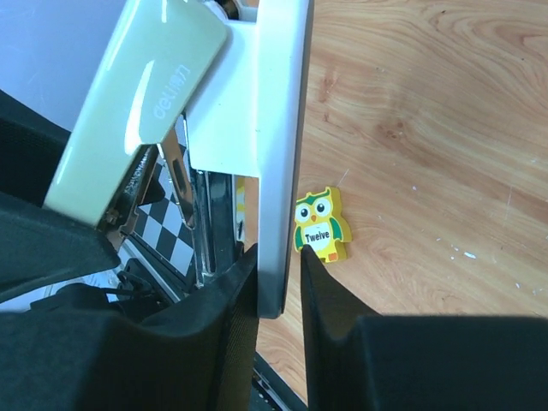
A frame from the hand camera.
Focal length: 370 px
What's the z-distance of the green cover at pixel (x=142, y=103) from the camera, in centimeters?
9.6 centimeters
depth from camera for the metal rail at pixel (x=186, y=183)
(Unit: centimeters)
12.3 centimeters
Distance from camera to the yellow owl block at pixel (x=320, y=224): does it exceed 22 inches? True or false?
false
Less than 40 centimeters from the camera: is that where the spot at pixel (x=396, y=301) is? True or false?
true
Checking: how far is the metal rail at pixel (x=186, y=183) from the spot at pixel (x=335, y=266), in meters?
0.255 meters
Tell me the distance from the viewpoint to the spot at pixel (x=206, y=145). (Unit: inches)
4.2 inches
